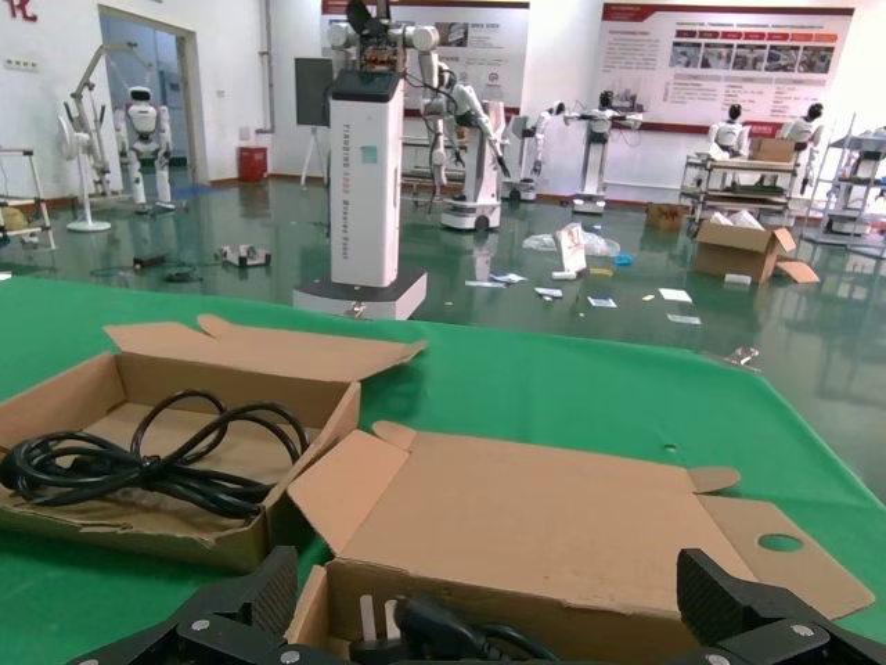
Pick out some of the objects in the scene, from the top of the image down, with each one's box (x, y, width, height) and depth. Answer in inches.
white mobile robot: [293, 0, 146, 319], 106.1 in
red white wall poster: [321, 0, 208, 112], 253.3 in
red white wall poster: [595, 3, 258, 131], 240.3 in
white humanoid robot: [422, 64, 87, 166], 223.5 in
white humanoid robot: [114, 86, 62, 127], 206.5 in
white humanoid robot: [563, 91, 79, 124], 257.3 in
white humanoid robot: [504, 101, 62, 101], 264.7 in
white humanoid robot: [760, 103, 64, 91], 213.8 in
white mobile robot: [707, 104, 42, 54], 223.4 in
red bin: [238, 147, 31, 34], 275.7 in
metal cart: [0, 148, 55, 101], 165.6 in
metal cart: [680, 152, 117, 84], 226.6 in
open cardboard box: [692, 222, 128, 62], 173.0 in
clear plastic bag: [522, 231, 100, 27], 196.4 in
open cardboard box: [0, 316, 425, 255], 19.8 in
coiled black cable: [0, 389, 309, 131], 16.9 in
open cardboard box: [288, 423, 586, 241], 12.7 in

